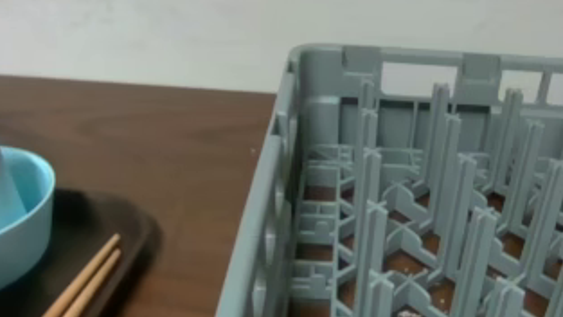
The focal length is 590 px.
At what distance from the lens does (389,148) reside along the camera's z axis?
0.44m

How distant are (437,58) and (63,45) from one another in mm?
379

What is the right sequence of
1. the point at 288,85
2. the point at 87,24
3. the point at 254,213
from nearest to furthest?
the point at 254,213, the point at 288,85, the point at 87,24

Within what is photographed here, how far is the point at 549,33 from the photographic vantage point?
0.53 metres

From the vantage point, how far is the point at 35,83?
0.62 m

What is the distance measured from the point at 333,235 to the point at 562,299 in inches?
5.68

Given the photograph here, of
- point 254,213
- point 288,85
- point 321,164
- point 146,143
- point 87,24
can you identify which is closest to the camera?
point 254,213

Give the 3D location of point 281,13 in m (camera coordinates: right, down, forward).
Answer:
(0.002, -0.136, 0.560)

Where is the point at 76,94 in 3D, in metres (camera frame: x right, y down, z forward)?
(-0.196, -0.061, 0.597)

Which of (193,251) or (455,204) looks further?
(193,251)

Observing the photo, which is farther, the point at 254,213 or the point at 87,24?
the point at 87,24

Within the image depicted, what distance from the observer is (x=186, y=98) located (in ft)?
1.94

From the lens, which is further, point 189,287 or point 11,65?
point 11,65

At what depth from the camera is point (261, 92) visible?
0.60m

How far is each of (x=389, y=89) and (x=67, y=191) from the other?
25.9 cm

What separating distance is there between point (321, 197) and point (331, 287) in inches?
4.04

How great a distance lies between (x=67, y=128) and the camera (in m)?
0.54

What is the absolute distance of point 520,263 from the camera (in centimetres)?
34.4

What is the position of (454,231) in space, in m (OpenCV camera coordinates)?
(0.104, 0.044, 0.340)

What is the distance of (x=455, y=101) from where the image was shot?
1.399ft

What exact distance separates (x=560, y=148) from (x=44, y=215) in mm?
343

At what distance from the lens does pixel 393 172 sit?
1.420 feet

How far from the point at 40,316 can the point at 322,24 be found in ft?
1.17
